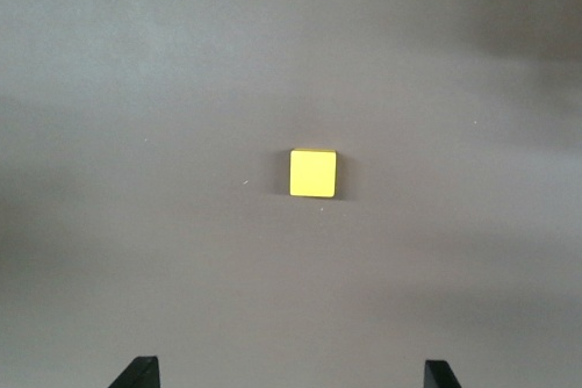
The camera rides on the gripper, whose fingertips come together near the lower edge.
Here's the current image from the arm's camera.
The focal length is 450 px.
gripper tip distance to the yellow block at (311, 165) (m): 0.354
